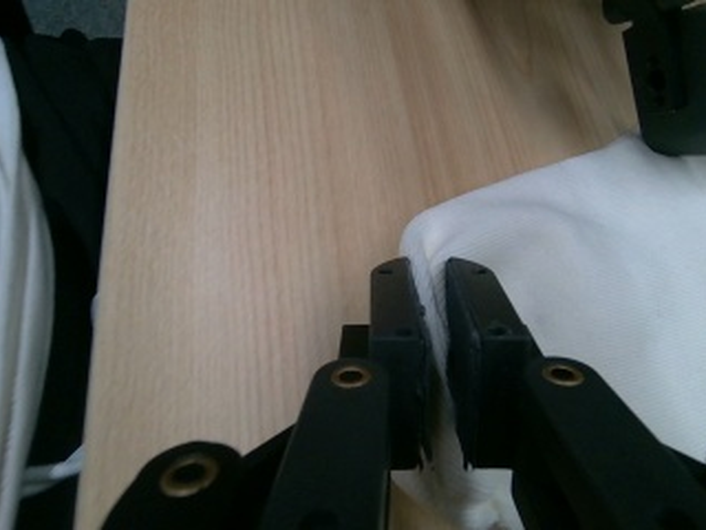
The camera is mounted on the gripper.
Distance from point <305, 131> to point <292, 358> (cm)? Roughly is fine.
Roughly 7 cm in a straight line.
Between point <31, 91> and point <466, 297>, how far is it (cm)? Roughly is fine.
Estimated: 19 cm.
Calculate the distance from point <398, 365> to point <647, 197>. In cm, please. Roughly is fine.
Approximately 9 cm.
